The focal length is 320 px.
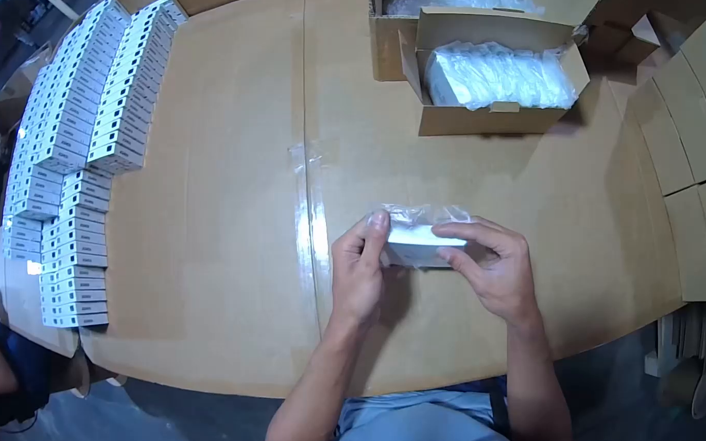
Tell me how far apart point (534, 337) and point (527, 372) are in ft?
0.17

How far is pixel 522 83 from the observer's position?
1.151 ft

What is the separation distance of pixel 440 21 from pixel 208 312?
1.719 feet

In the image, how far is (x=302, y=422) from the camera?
333mm

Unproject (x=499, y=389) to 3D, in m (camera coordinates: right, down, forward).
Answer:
(0.220, 0.269, 0.406)

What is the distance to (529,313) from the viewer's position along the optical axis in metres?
0.28

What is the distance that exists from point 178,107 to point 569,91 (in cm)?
65.2

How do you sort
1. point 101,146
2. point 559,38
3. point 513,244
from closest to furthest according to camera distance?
point 513,244, point 559,38, point 101,146

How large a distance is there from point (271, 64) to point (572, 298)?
63.3 cm

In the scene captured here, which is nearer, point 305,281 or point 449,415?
point 449,415

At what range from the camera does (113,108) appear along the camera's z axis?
0.44m

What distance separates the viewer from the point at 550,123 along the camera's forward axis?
43.4cm

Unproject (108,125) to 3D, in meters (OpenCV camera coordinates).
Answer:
(-0.451, -0.163, 0.431)

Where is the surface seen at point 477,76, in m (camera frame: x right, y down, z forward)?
(0.159, -0.186, 0.357)

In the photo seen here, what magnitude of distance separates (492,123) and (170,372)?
0.68 meters

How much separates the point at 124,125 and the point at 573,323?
817mm

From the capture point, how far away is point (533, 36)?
32.0cm

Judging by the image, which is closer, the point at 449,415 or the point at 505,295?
the point at 505,295

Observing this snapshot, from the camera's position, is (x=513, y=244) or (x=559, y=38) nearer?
(x=513, y=244)

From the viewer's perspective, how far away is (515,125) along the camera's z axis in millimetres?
441

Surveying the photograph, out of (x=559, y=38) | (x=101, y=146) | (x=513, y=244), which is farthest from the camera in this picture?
(x=101, y=146)

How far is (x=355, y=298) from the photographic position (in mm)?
305

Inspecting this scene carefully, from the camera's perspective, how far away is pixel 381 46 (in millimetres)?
385
